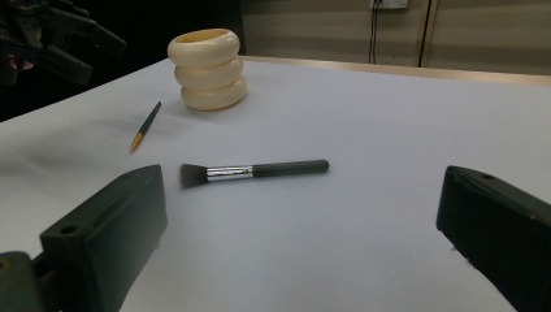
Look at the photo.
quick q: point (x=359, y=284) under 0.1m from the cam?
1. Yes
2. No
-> 2. No
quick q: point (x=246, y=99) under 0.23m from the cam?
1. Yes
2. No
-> 2. No
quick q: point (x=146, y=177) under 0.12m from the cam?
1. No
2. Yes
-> 2. Yes
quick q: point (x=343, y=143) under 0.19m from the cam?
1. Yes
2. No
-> 2. No
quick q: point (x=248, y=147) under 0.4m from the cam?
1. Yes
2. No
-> 1. Yes
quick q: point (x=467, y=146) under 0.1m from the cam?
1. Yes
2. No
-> 2. No
